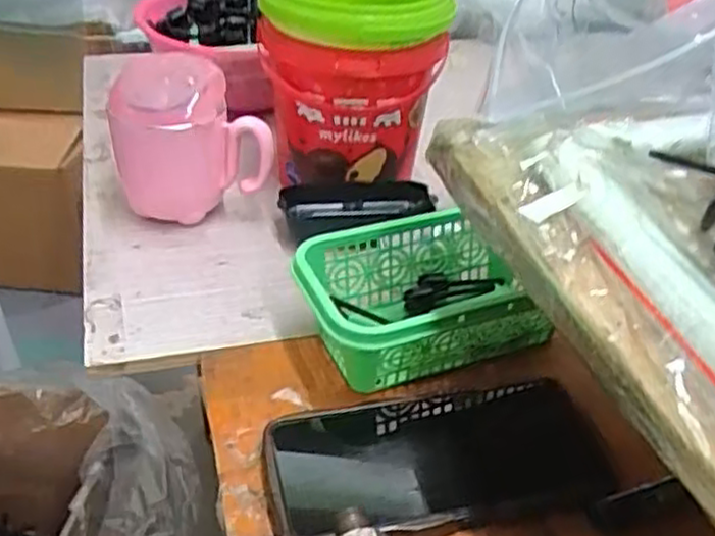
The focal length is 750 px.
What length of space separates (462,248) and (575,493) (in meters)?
0.177

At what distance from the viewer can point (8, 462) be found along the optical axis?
32.25 inches

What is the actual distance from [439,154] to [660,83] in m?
0.148

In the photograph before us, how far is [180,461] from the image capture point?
2.367ft

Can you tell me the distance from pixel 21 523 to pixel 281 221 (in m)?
0.594

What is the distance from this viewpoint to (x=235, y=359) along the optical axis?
43.2 cm

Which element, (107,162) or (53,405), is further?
(53,405)

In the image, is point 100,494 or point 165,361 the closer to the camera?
point 165,361

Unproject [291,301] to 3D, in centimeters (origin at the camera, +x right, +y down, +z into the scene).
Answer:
(-4.2, 2.1, 47.7)

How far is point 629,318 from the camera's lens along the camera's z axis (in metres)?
0.254

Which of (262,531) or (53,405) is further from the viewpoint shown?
(53,405)

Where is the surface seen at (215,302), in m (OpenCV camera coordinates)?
(-0.090, 0.022, 0.476)

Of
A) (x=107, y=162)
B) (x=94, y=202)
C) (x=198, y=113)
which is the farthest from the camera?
(x=107, y=162)

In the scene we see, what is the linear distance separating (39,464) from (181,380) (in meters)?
0.579

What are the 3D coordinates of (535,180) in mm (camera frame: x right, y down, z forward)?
(76, -37, 322)

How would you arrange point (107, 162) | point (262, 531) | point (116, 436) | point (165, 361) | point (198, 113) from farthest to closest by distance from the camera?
point (116, 436)
point (107, 162)
point (198, 113)
point (165, 361)
point (262, 531)

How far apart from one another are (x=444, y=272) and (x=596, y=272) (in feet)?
0.674

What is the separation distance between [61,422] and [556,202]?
0.627 m

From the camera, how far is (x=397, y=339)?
0.376 metres

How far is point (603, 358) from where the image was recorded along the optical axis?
0.250 m

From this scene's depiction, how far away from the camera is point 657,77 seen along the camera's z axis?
0.426 m

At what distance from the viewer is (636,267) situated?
0.266 metres

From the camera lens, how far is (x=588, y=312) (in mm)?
263
